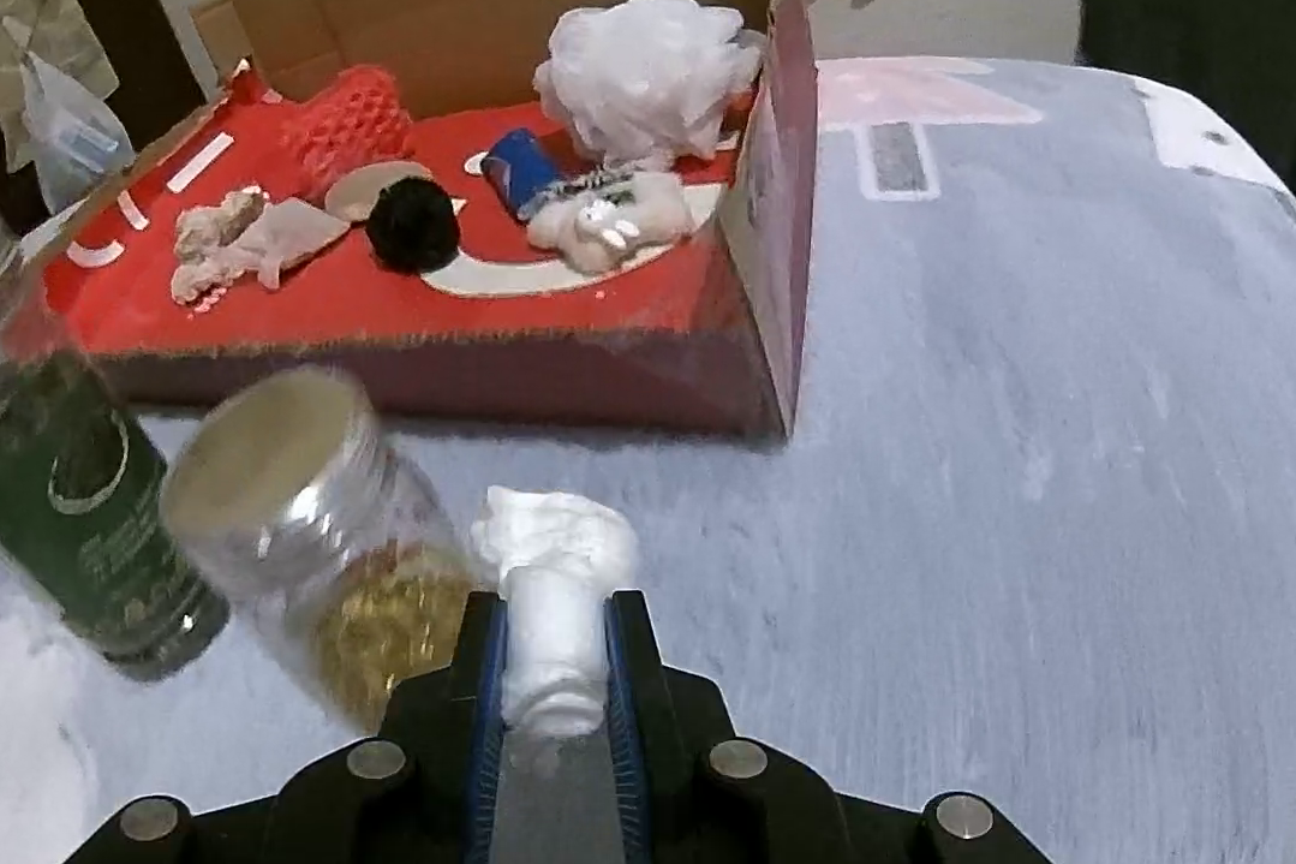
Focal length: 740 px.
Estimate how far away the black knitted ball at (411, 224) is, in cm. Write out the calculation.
Actual size ~ 3.6 cm
Edges: (400, 180), (423, 271)
Size in the image = sqrt((423 - 400)**2 + (271 - 180)**2) = 94 px
Distance = focal length * actual size / size in the image = 740 * 3.6 / 94 = 28.3 cm
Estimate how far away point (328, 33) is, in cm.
40.6
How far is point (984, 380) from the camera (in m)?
0.174
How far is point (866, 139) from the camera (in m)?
0.278
